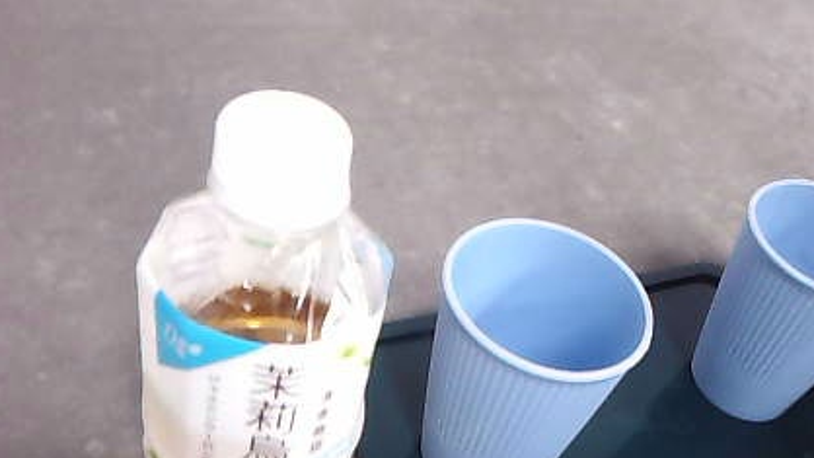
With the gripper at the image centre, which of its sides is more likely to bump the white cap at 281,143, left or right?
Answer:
left
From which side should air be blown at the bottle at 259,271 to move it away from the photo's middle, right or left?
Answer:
right
